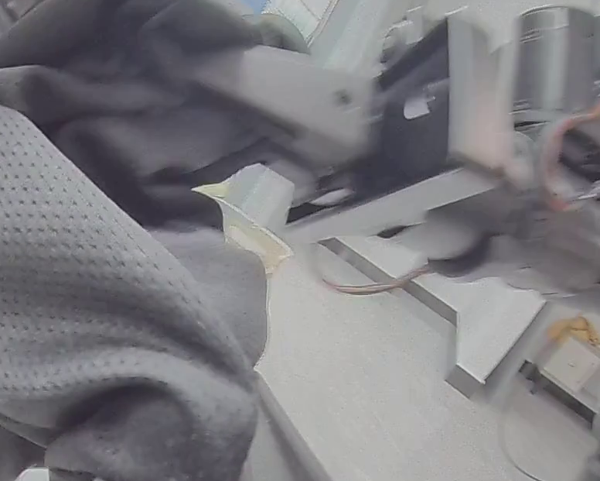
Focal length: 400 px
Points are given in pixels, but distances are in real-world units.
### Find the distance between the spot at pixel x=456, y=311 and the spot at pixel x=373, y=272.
I'd say 0.71 m.

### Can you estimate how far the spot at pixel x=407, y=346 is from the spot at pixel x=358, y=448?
Around 0.91 m, point to point.

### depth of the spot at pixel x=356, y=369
The depth is 1.42 m.

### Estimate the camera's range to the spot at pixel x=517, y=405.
Close to 2.02 m.

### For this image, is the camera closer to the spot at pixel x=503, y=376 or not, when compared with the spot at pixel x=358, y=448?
No

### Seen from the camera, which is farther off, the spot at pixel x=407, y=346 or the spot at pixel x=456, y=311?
Farther: the spot at pixel x=456, y=311

